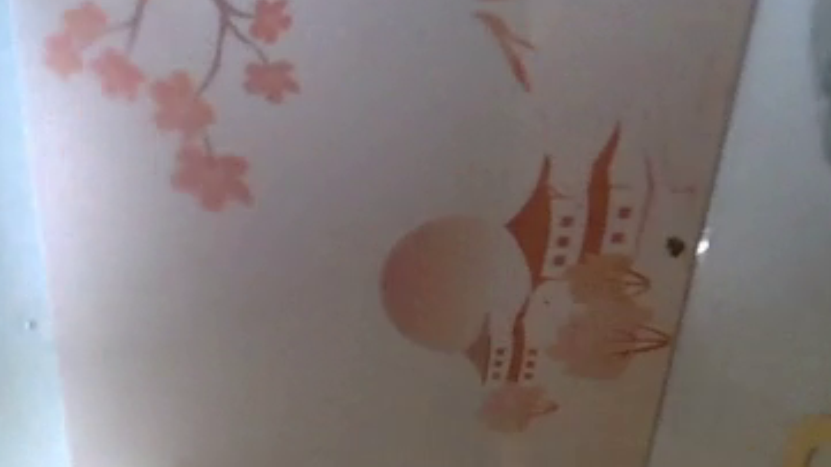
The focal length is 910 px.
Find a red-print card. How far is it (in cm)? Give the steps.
Position in the image: (374, 164)
Opposite edges: (55, 309), (676, 330)
Size in the image = √((676 − 55)² + (330 − 309)²) = 621 px
Real size ≈ 5.5 cm
Depth = focal length × real size / size in the image = 910 × 5.5 / 621 = 8.1 cm
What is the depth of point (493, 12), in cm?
6.8
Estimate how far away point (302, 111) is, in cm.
7.3
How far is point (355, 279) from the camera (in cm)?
7.9
